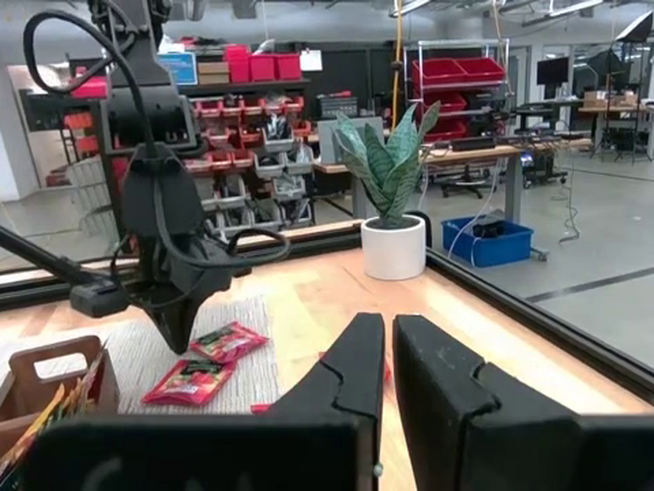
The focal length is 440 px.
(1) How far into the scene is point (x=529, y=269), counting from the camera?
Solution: It's roughly 288.5 centimeters from the lens.
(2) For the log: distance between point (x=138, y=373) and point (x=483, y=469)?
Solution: It's about 47.5 centimeters.
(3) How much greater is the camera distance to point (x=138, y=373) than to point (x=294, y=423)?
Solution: Depth difference is 42.9 centimeters.
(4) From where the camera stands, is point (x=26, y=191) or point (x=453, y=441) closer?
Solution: Looks like point (x=453, y=441).
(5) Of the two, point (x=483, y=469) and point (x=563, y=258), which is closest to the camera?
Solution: Closer: point (x=483, y=469)
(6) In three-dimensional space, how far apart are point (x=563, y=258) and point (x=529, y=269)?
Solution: The distance is about 31.7 centimeters.
